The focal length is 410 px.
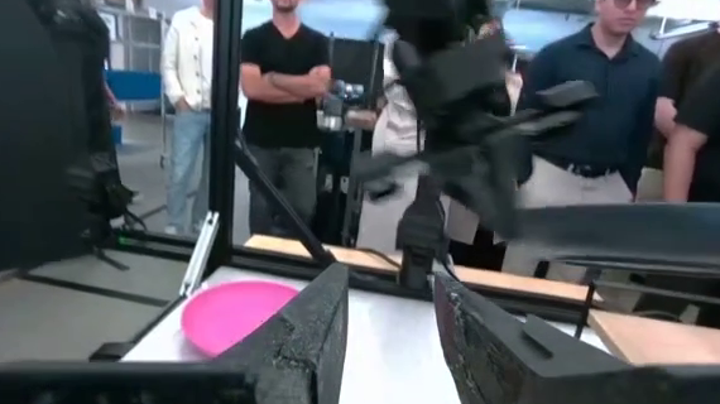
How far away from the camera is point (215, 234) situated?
0.737m

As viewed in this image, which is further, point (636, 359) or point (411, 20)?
point (636, 359)

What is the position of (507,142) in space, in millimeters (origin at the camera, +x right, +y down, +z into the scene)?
(102, -42, 290)

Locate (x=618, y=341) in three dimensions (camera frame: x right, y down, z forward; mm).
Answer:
(251, 136, 403)

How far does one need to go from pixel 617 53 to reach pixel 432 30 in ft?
5.066

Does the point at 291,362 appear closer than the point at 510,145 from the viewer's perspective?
Yes

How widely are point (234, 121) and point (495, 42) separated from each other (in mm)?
528

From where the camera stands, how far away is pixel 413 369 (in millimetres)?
554

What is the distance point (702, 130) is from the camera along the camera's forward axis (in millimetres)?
1388

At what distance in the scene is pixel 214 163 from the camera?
0.714 metres

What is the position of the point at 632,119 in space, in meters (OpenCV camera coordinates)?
(1.017, -0.310, 1.561)

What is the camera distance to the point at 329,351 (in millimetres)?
72

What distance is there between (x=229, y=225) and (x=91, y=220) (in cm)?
27.5

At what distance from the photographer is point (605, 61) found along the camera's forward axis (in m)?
1.512

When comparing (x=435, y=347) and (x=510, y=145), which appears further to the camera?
(x=435, y=347)

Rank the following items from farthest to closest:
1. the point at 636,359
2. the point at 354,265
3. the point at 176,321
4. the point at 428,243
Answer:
the point at 354,265 → the point at 428,243 → the point at 176,321 → the point at 636,359

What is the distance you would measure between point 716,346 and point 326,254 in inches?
21.32

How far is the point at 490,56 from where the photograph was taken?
0.868 feet

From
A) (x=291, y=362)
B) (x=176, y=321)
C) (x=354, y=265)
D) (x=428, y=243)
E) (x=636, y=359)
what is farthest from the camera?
(x=354, y=265)

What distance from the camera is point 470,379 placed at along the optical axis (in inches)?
3.18

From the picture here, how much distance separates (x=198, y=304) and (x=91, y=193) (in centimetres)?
33.9

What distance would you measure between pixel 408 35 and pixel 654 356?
0.365 metres

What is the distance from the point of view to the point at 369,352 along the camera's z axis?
0.577 m
